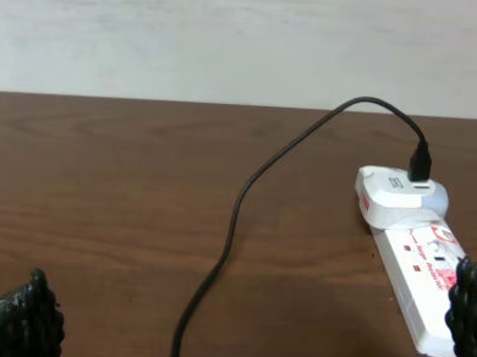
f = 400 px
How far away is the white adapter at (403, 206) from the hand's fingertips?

Roughly 27.1 centimeters.

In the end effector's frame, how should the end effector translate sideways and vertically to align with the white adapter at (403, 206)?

13.0 centimeters to the right / 9.5 centimeters down.

